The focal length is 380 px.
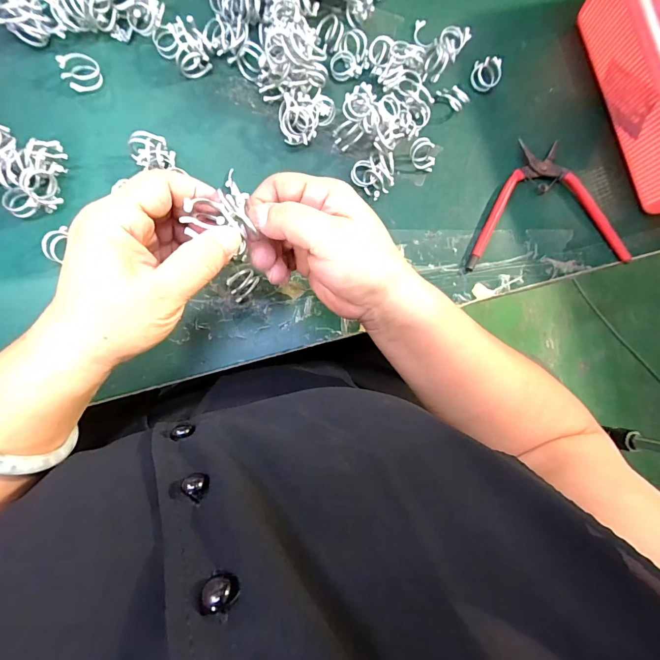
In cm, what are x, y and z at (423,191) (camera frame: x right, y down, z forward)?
(8.4, -12.5, 33.8)

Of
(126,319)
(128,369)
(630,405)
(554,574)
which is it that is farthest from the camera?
(630,405)

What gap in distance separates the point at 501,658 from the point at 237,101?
0.38m

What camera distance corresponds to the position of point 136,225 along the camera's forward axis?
0.19 meters

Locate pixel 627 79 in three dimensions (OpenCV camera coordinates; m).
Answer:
(0.262, -0.220, 0.331)

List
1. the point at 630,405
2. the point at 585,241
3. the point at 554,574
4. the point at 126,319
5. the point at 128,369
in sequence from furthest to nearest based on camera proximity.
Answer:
1. the point at 630,405
2. the point at 585,241
3. the point at 128,369
4. the point at 126,319
5. the point at 554,574

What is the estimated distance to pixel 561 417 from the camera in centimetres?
27.5

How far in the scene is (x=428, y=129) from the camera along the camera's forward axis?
1.132ft

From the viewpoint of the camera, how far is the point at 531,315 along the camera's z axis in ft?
3.76

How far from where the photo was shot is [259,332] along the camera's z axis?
11.93 inches

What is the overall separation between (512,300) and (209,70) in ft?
3.48

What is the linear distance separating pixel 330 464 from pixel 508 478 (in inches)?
3.20

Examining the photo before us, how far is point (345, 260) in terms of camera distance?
213mm

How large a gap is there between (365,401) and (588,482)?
13.6 cm

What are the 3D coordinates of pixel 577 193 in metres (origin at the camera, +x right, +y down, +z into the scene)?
(0.231, -0.127, 0.351)

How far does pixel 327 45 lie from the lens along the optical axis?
0.33 m

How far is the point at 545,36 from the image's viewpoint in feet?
1.21

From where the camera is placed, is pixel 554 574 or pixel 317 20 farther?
pixel 317 20

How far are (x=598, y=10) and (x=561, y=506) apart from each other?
0.43 metres

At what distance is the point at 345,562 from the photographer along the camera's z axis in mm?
140

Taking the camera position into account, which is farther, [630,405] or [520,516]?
[630,405]

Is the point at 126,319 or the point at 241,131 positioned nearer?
the point at 126,319

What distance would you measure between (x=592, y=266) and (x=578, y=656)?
33.2 cm
